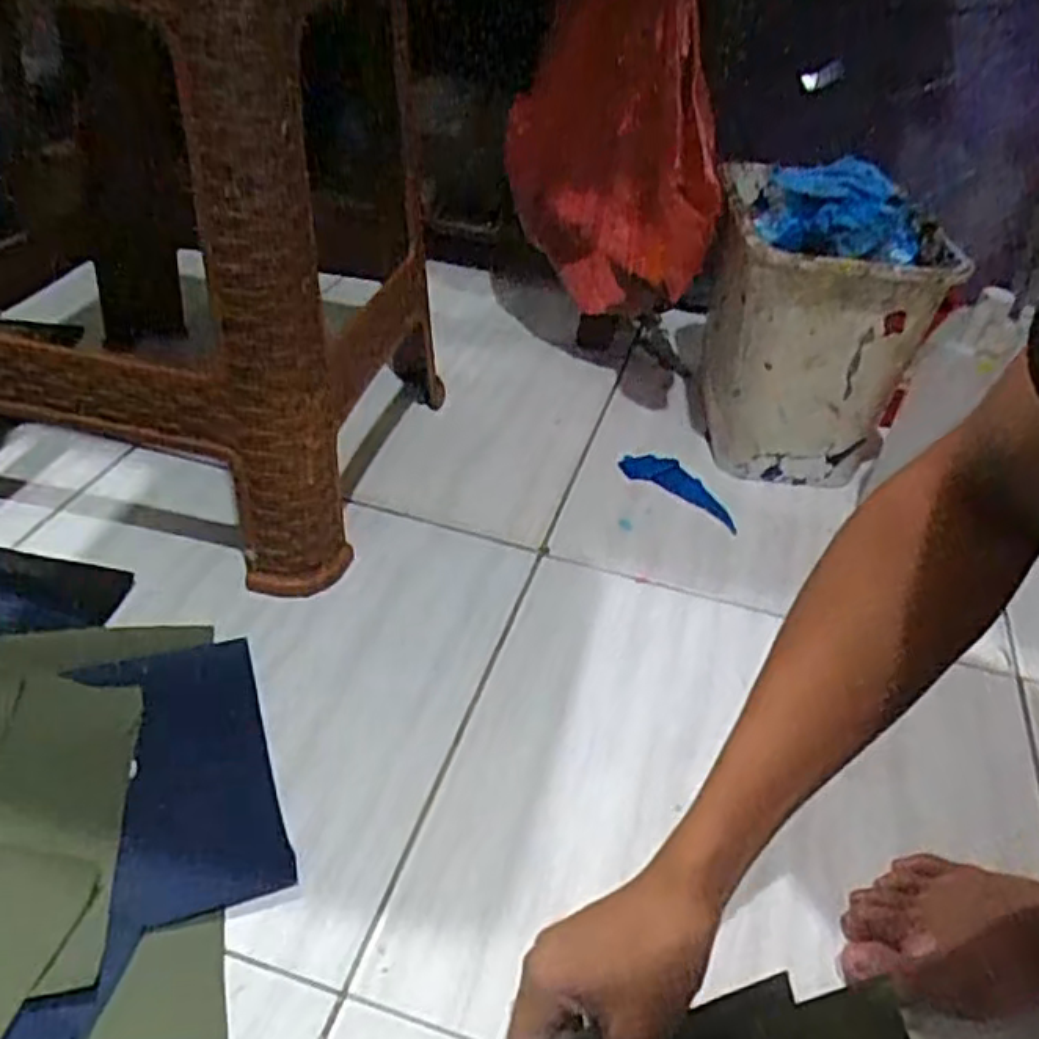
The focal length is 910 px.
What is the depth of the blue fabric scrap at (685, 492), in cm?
89.2
